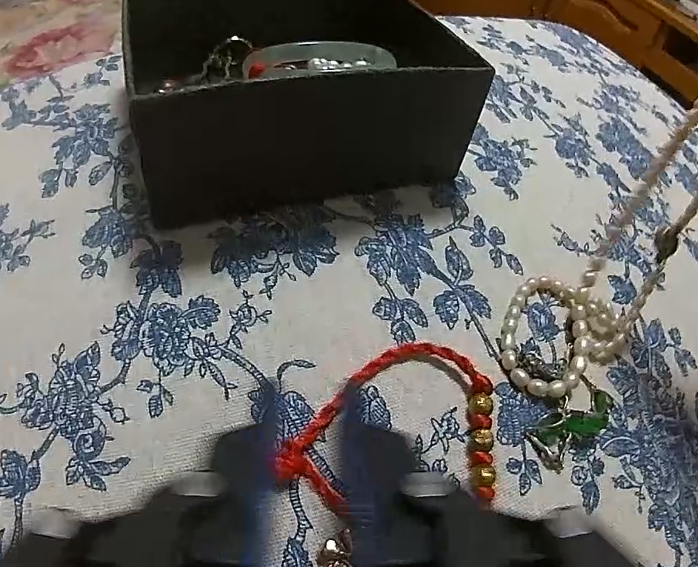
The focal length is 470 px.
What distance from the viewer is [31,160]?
0.570 feet

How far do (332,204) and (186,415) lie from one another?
9.6cm

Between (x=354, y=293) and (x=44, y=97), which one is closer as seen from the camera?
(x=354, y=293)

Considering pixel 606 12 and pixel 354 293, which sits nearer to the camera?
pixel 354 293

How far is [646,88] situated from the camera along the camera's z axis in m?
0.333

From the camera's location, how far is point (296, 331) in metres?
0.145

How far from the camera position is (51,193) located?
164mm

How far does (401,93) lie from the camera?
0.149 meters

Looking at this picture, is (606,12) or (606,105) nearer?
(606,105)

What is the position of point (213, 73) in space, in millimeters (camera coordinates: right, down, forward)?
(-70, -112, 226)

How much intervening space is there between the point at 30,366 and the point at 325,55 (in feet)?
0.659

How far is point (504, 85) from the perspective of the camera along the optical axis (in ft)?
0.880

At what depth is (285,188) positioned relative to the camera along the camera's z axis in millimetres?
166

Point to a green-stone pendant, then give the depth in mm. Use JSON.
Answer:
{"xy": [582, 418], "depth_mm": 136}

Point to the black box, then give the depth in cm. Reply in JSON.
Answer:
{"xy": [305, 122], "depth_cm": 14.4}

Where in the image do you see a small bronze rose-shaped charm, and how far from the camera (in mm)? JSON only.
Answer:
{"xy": [338, 553], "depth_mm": 104}

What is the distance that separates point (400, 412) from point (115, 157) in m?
0.154

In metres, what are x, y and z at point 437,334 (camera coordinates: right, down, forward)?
(0.029, 0.016, 0.152)

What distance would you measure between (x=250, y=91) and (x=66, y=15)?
1.146 metres

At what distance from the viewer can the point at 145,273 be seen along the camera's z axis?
0.487 ft
